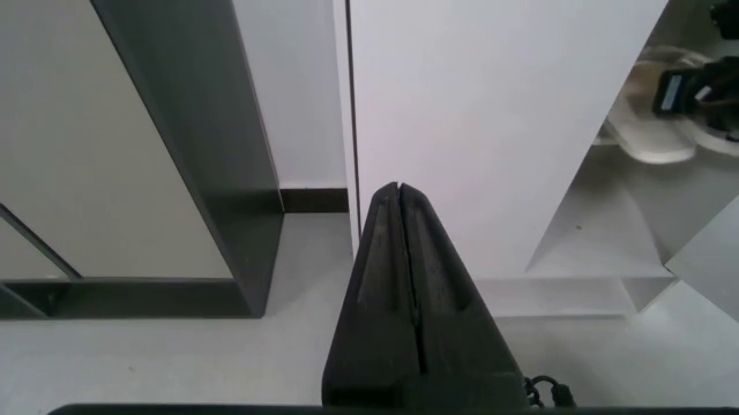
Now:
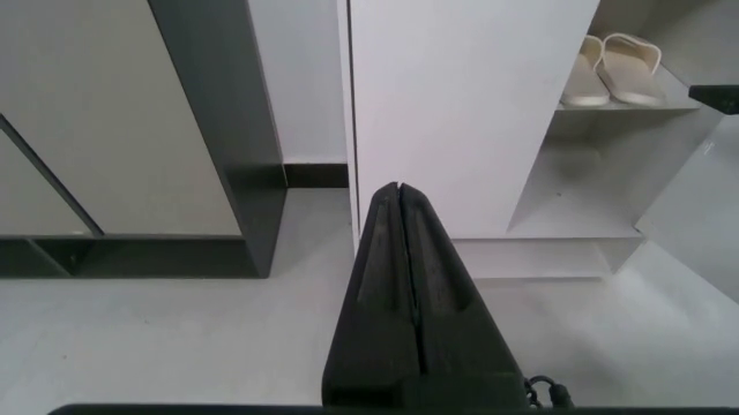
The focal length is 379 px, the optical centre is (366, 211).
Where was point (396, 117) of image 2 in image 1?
[405, 160]
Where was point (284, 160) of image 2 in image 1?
[280, 185]
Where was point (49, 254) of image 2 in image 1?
[23, 297]
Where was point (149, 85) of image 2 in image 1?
[118, 129]
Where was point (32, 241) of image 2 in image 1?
[4, 285]
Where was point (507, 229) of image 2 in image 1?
[526, 268]
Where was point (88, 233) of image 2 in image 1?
[63, 277]
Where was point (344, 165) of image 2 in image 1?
[345, 189]
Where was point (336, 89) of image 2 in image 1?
[336, 111]
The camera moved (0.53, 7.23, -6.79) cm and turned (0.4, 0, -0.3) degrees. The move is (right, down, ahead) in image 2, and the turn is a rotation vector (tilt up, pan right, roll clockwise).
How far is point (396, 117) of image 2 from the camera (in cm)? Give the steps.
Match in image 1: (405, 160)
Lens distortion: small
With the camera's turn undone = (405, 160) rotated by (-0.4, 0, 0.3) degrees = (405, 163)
Disparity in y = 163 - 117 = 46 px
Pixels from centre = 163 - 211 = -48 px
Depth = (focal length · move down - pixels from centre · move ahead) / disparity = (379 · 7.23 - (-48) · (-6.79)) / 46 = (2740.17 - 325.92) / 46 = 2414.25 / 46 = 52.5 cm
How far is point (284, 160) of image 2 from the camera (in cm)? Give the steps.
Match in image 1: (280, 185)
Lens distortion: small
With the camera's turn undone = (280, 185) rotated by (-0.4, 0, 0.3) degrees = (280, 187)
Disparity in y = 187 - 160 = 27 px
Pixels from centre = 187 - 211 = -24 px
Depth = (focal length · move down - pixels from centre · move ahead) / disparity = (379 · 7.23 - (-24) · (-6.79)) / 27 = (2740.17 - 162.96) / 27 = 2577.21 / 27 = 95.5 cm
